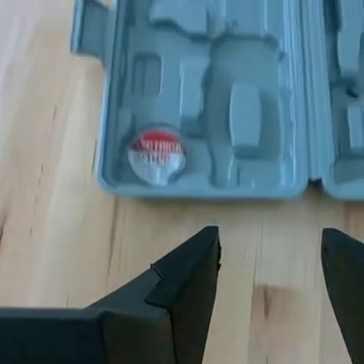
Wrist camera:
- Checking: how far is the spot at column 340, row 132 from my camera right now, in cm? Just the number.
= 20.9
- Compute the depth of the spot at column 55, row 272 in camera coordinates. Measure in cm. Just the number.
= 21.1
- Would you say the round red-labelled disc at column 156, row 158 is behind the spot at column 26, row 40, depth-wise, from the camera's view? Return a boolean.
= false
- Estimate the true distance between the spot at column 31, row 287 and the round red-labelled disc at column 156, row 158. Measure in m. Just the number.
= 0.106
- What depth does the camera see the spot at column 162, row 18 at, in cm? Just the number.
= 23.0
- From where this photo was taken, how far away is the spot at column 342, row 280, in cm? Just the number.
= 8.2
